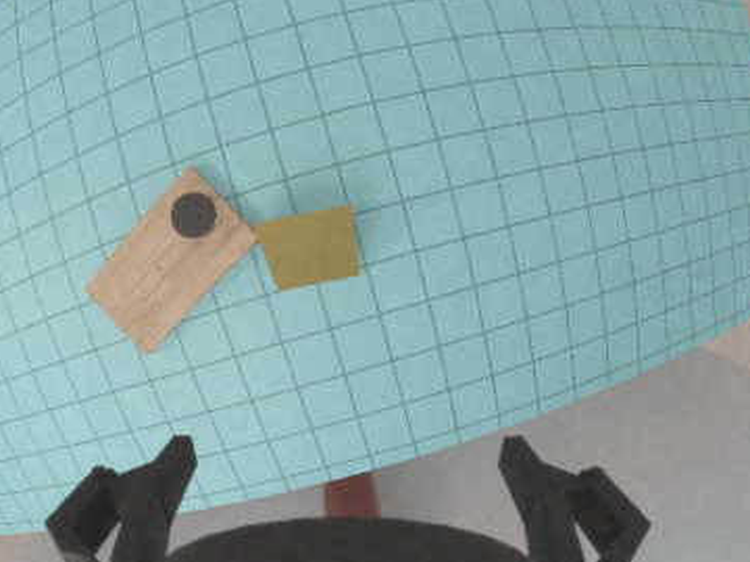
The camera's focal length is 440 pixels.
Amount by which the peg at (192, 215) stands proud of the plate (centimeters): 0.7
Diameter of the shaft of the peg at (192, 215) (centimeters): 4.8
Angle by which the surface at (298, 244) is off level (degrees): 44
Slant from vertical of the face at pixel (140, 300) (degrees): 90
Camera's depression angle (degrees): 79
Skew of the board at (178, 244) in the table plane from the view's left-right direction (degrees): 42
